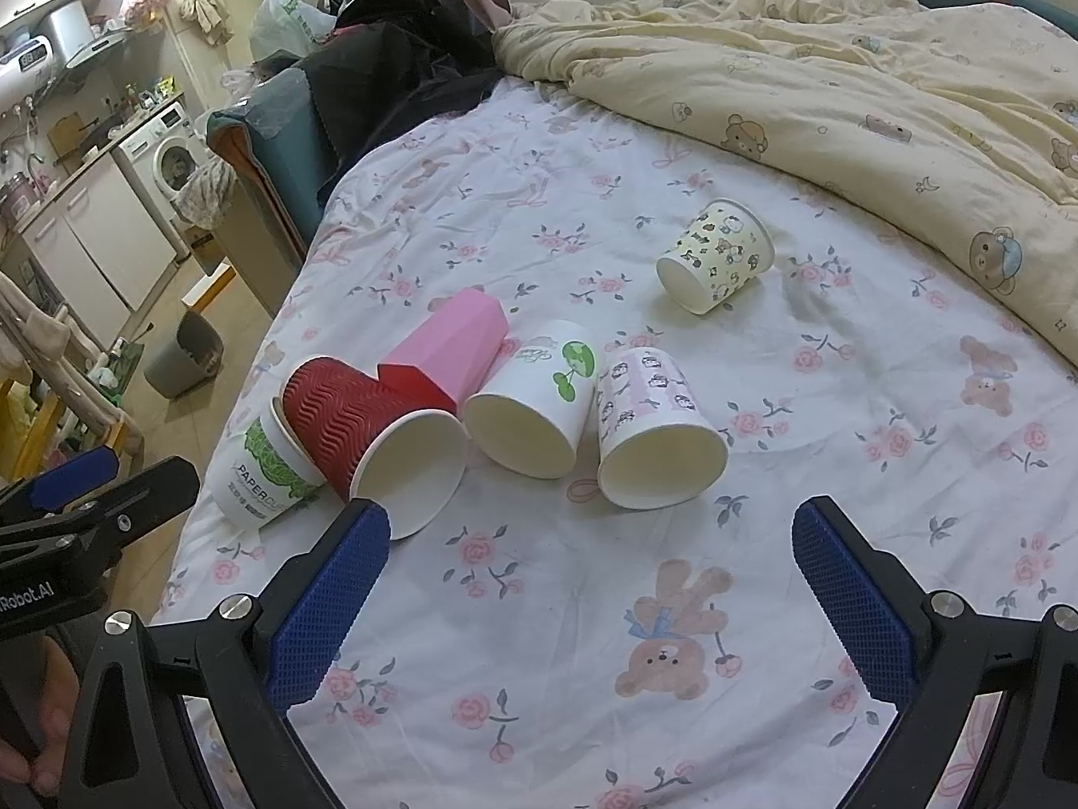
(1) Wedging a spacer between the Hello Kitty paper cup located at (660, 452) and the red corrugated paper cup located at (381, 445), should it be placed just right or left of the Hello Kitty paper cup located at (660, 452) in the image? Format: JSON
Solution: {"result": "left"}
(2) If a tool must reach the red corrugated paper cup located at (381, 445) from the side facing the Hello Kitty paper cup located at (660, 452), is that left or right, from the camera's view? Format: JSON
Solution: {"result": "right"}
